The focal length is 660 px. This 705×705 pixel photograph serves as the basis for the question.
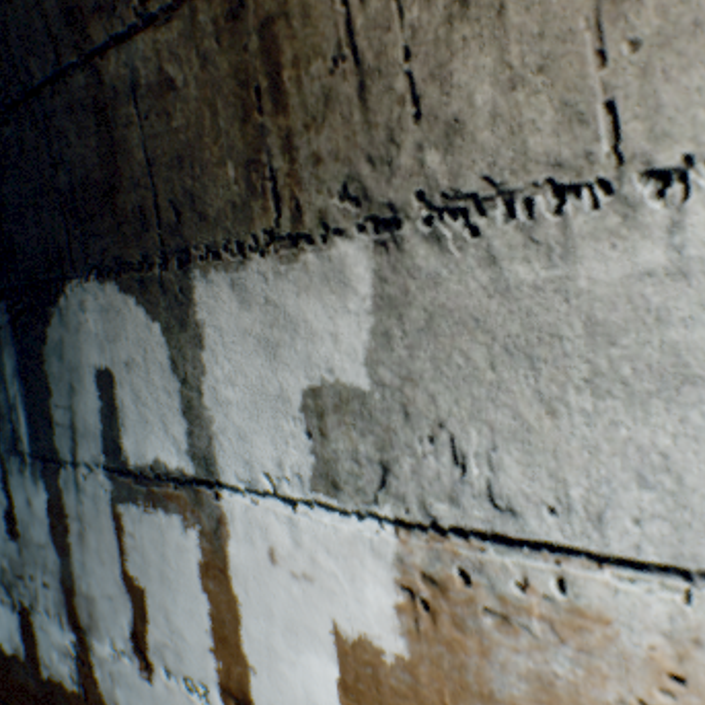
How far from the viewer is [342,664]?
2.91 feet

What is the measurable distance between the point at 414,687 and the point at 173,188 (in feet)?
2.37

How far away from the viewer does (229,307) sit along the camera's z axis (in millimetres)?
925

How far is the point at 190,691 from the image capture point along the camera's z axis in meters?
1.17

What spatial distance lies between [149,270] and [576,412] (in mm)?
715

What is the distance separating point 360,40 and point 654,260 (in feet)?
1.27

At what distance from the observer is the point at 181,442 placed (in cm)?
107

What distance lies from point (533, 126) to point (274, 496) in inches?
23.5

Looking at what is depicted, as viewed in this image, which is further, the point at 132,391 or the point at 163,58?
the point at 132,391

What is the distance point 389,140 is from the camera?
68cm

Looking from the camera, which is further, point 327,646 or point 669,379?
point 327,646

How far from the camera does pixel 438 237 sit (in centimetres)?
66

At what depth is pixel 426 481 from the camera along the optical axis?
2.40ft

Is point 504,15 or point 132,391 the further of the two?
point 132,391

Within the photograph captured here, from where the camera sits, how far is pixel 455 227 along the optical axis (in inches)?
25.2

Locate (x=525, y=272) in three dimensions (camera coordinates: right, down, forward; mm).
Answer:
(163, -76, 596)

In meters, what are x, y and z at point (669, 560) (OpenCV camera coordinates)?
(0.27, 0.17, 0.55)

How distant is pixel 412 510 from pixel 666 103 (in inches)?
19.5

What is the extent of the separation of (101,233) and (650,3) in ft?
3.05

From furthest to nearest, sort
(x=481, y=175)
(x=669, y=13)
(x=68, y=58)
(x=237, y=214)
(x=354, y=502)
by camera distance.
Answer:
(x=68, y=58), (x=237, y=214), (x=354, y=502), (x=481, y=175), (x=669, y=13)

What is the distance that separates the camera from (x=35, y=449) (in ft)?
4.78

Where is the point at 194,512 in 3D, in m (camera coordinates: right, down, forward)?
(-0.23, 0.24, 1.07)

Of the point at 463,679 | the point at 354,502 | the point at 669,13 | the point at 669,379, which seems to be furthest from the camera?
the point at 354,502
